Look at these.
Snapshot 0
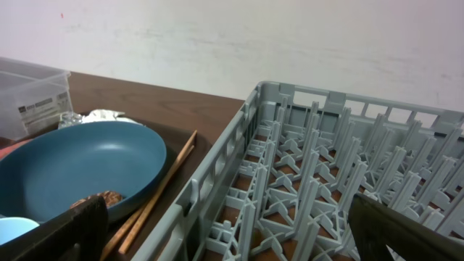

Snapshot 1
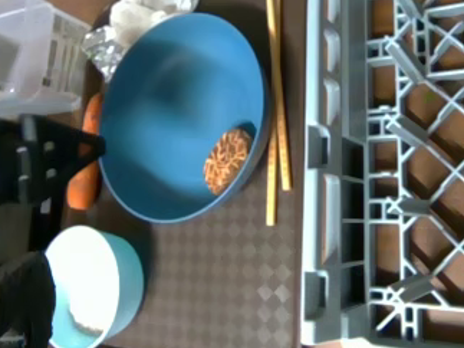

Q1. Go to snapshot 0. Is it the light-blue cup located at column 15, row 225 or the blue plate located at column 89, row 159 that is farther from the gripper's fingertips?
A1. The blue plate.

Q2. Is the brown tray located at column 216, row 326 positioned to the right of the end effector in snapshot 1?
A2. No.

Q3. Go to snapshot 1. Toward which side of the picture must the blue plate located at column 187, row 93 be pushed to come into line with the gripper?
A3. Right.

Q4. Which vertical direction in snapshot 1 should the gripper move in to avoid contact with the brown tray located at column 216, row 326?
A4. Up.

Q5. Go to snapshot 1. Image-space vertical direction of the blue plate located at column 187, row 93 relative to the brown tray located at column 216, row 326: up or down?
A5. Up.

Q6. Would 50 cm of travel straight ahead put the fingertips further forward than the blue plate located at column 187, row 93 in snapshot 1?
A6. Yes.

